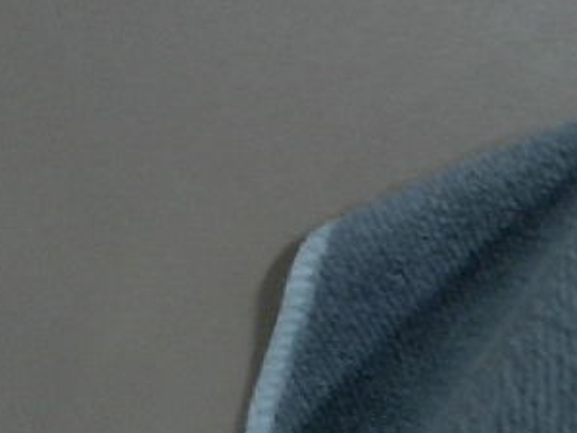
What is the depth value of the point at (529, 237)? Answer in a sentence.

Seen from the camera, the point at (529, 237) lies at a depth of 0.166 m.

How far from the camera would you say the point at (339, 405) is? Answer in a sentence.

In this image, the depth of the point at (339, 405) is roughly 0.171 m.

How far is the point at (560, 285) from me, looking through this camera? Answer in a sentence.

The point at (560, 285) has a depth from the camera of 0.156 m.

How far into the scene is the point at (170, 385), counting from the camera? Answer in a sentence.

The z-distance from the camera to the point at (170, 385) is 0.173 m.

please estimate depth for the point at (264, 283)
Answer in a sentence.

Looking through the camera, the point at (264, 283) is about 0.172 m away.

